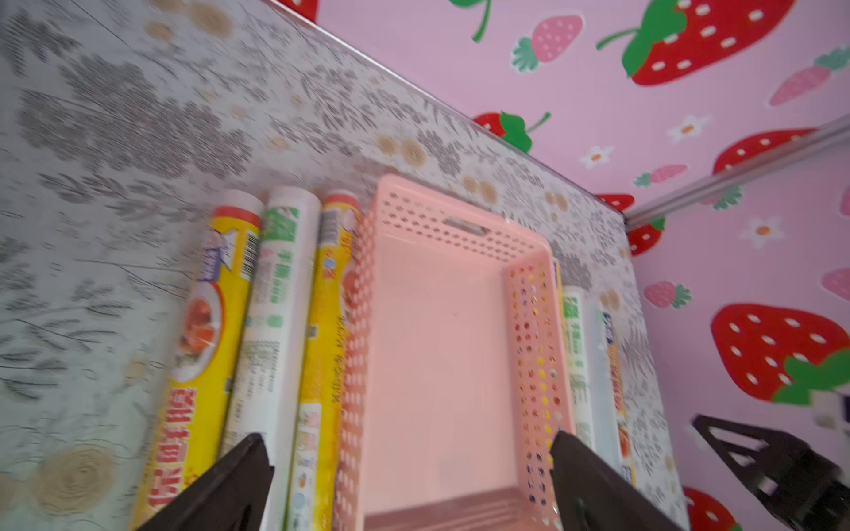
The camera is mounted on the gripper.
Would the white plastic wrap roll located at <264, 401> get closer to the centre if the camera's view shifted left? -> yes
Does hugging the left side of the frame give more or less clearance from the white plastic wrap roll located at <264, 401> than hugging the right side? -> less
